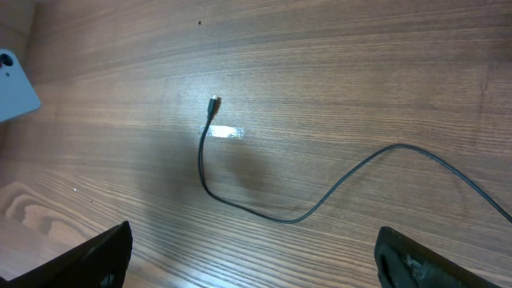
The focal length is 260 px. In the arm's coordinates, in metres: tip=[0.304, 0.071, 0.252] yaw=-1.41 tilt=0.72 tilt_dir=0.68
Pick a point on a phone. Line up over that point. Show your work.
Phone: pixel (20, 102)
Spot straight below the gripper: (337, 205)
Error right in the picture ≈ -0.307 m
Error up in the picture ≈ 0.113 m
Picture right, in the arm's axes = (cos(yaw), sin(yaw)) = (cos(-1.41), sin(-1.41)) = (0.160, -0.987)
Picture up, in the arm's axes = (-sin(yaw), cos(yaw)) = (0.987, 0.160)
Move = error right × picture right + error up × picture up = -0.307 × (0.160, -0.987) + 0.113 × (0.987, 0.160) = (0.062, 0.321) m
Goal = tip + move = (0.304, 0.071) + (0.062, 0.321) = (0.366, 0.392) m
Distance to move = √(0.062² + 0.321²) = 0.327 m
Lined up already (within 0.02 m)? 0.327 ≥ 0.02, so no
